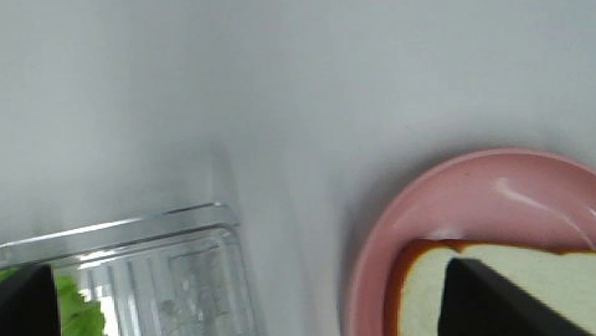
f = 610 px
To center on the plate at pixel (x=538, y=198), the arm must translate right.
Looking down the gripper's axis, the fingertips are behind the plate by 23 cm.
